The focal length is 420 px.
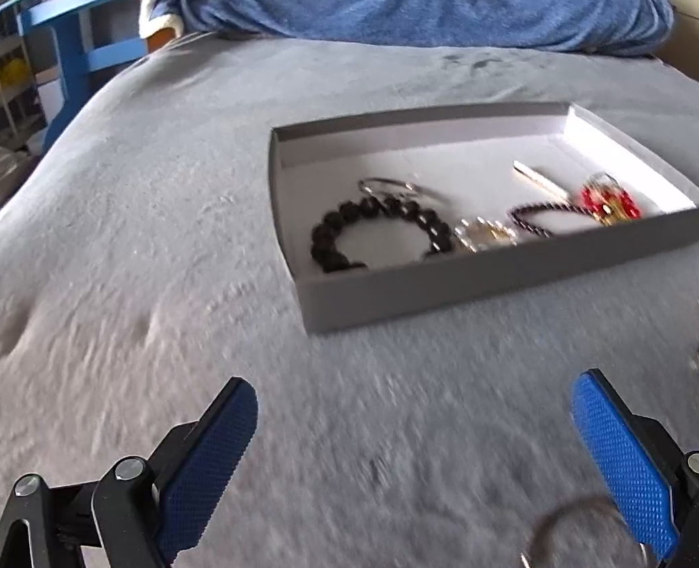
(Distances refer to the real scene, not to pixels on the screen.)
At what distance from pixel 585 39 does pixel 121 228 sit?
1.01 m

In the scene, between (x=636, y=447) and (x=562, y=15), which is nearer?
(x=636, y=447)

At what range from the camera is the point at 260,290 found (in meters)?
0.23

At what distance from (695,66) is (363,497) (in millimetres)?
1889

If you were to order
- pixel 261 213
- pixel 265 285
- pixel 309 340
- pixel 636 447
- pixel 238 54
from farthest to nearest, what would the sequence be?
pixel 238 54 → pixel 261 213 → pixel 265 285 → pixel 309 340 → pixel 636 447

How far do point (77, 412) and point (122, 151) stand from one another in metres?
0.32

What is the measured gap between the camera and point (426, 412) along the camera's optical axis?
6.50 inches

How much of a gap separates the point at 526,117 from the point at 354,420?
12.65 inches

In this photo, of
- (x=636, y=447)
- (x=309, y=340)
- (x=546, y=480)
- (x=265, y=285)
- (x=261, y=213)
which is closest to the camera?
(x=636, y=447)

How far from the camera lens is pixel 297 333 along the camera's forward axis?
0.20m

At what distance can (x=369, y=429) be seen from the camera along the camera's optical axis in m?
0.16

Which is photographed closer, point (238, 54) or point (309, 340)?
point (309, 340)

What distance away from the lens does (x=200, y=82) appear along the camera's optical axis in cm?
57.9

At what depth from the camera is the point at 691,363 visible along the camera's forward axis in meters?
0.16

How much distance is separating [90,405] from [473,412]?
0.592ft

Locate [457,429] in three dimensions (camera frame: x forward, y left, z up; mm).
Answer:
(158, -42, -59)

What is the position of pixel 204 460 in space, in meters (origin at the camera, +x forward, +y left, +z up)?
(0.084, 0.033, -0.039)

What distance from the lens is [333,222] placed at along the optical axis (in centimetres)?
25.3

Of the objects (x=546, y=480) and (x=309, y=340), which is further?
(x=309, y=340)

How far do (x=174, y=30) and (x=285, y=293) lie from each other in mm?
917

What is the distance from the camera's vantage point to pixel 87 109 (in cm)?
49.7

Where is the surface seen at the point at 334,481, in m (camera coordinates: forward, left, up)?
(0.146, 0.008, -0.074)

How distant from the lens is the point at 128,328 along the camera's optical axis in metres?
0.21
